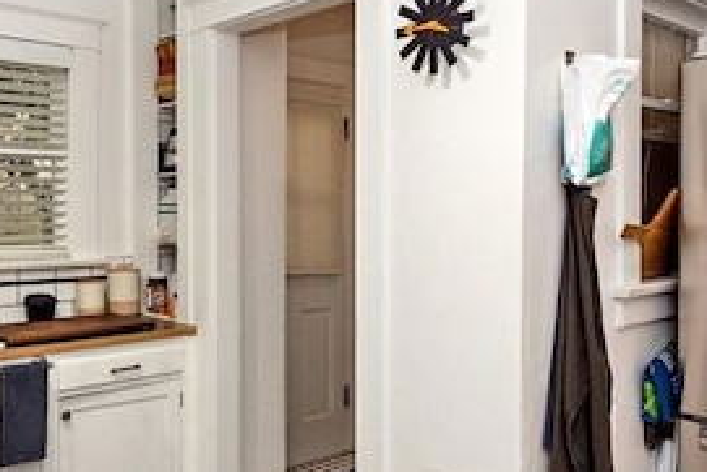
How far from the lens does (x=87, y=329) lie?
2.99 metres

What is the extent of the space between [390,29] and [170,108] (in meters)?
1.54

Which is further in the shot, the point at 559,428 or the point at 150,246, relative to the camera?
the point at 150,246

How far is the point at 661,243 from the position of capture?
2.62 meters

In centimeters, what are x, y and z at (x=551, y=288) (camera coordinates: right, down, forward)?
(52, 13, 221)

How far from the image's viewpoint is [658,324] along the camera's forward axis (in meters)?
2.68

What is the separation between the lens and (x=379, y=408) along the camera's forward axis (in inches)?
97.7

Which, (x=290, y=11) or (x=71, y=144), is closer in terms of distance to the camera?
(x=290, y=11)

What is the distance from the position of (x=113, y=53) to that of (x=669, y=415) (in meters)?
2.64

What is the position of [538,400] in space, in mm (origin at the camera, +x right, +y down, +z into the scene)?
(478, 429, 2185)

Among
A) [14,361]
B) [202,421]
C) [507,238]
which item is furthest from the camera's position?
[202,421]

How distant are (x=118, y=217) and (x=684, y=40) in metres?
2.44

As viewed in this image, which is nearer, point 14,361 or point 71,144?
point 14,361

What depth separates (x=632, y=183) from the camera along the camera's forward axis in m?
2.49

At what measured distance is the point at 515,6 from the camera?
81.9 inches

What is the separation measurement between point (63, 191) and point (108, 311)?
57 centimetres

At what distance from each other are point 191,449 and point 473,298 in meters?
1.57

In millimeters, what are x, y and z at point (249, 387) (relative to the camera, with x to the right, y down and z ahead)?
(-464, 644, 3397)

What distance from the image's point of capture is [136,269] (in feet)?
11.5

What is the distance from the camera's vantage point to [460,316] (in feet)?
7.40

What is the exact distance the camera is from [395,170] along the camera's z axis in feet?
7.92

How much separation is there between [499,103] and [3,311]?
7.46ft

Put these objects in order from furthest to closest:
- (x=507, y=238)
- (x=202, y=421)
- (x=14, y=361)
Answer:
(x=202, y=421), (x=14, y=361), (x=507, y=238)
